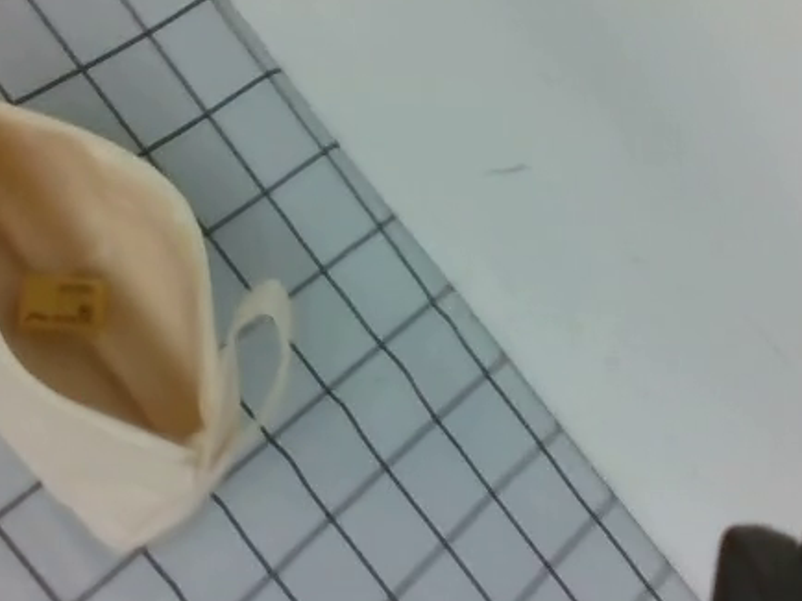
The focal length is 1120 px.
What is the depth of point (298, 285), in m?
0.55
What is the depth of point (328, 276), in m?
0.56
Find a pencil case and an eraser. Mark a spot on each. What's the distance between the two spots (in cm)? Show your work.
Pencil case: at (117, 453), depth ≈ 38.7 cm
Eraser: at (63, 306), depth ≈ 46.8 cm
Gap in the image plane ≈ 6.4 cm
Depth gap = 46.8 − 38.7 = 8.1 cm
Straight-line distance = √(gap in the image plane² + depth gap²) = √(6.4² + 8.1²) = 10.3 cm
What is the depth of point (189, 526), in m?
0.49
